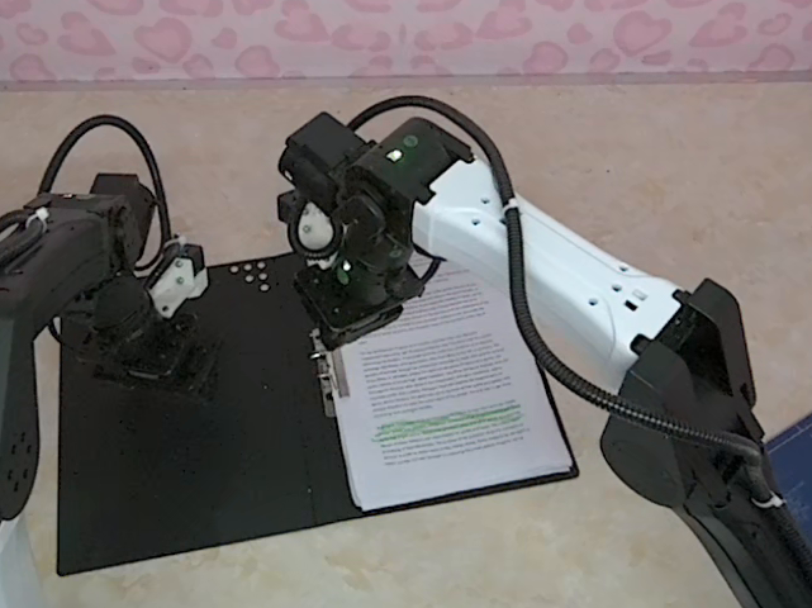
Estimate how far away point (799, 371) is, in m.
0.97
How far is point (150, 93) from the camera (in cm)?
122.5
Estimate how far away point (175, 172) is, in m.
1.14
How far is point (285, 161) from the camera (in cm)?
76.2
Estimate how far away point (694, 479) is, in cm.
58.8
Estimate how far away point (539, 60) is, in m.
1.25
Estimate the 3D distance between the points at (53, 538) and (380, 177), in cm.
49.2
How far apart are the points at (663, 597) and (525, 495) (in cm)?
14.3
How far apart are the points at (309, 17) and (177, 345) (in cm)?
49.3
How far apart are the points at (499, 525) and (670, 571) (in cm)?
15.5
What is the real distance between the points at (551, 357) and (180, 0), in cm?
76.6
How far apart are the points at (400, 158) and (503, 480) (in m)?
0.39
